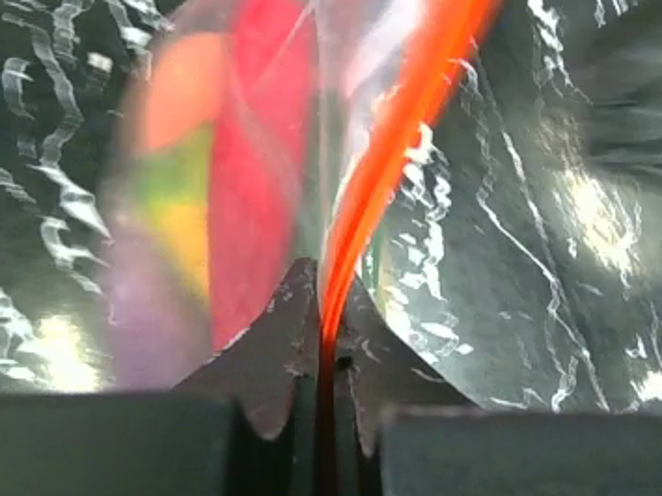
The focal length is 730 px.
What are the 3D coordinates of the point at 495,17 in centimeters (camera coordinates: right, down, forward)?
(8.6, -12.1, 37.2)

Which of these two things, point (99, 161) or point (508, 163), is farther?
point (508, 163)

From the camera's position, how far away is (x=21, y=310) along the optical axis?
0.338m

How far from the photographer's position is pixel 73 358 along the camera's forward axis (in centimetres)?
34.2

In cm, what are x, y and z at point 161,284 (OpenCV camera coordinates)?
(-7.9, 1.7, 34.4)

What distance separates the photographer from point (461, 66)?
0.369 m

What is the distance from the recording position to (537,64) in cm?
37.5

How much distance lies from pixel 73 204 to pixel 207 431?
1.072ft

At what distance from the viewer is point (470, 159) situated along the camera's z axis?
1.212 feet

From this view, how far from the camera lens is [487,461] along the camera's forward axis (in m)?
0.033

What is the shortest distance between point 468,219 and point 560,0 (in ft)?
0.423

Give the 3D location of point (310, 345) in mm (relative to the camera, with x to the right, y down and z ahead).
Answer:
(-3, 13, 100)

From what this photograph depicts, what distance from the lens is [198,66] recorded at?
34.3 centimetres

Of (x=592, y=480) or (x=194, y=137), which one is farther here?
(x=194, y=137)

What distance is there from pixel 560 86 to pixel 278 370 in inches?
12.94

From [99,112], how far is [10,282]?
0.290 ft

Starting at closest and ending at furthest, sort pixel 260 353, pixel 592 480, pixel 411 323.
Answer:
1. pixel 592 480
2. pixel 260 353
3. pixel 411 323

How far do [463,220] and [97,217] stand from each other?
17.9cm

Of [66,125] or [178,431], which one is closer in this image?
[178,431]

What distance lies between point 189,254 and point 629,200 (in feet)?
0.754

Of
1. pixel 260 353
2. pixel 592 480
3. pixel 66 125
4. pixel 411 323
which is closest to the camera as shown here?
pixel 592 480

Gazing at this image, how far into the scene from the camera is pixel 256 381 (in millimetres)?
87

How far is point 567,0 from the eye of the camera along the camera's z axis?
0.377 metres
